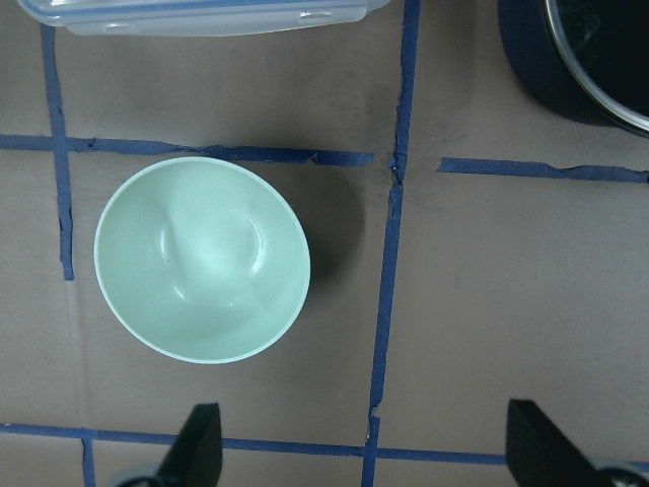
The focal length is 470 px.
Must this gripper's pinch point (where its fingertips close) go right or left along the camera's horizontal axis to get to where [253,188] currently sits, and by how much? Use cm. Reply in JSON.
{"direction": "left", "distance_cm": 6.2}

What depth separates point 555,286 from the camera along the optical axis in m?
0.345

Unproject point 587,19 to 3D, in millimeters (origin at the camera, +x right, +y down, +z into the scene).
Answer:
(161, -138, 292)

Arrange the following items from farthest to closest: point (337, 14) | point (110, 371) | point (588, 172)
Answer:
point (110, 371)
point (588, 172)
point (337, 14)

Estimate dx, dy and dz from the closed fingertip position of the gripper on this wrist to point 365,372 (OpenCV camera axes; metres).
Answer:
(0.017, 0.044, 0.209)

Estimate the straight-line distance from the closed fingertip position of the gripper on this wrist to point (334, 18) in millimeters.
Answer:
191

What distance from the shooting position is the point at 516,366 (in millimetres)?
363

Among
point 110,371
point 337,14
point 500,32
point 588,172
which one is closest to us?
point 337,14

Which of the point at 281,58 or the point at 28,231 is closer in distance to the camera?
the point at 281,58

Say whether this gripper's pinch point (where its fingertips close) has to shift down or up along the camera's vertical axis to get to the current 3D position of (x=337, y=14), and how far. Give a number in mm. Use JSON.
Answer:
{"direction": "up", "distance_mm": 174}

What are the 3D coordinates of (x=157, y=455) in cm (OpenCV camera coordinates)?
(-14.6, 18.1, 39.4)

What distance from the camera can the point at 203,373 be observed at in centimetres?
37.3

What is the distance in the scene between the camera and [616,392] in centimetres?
36.7

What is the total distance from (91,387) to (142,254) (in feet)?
0.448

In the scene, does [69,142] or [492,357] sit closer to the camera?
[69,142]

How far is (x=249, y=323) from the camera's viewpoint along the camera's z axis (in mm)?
329

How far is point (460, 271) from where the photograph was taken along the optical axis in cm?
34.4

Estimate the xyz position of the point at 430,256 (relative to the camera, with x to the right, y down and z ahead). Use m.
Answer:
(0.073, 0.012, 0.342)

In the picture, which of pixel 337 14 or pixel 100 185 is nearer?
pixel 337 14

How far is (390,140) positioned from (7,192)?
278mm

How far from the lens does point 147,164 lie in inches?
13.02

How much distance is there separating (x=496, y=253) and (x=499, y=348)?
0.253 ft

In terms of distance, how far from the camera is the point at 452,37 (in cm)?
30.2

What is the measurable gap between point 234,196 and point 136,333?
0.111 m

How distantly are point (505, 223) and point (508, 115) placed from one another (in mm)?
75

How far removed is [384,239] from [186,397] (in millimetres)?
205

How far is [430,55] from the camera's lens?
12.02 inches
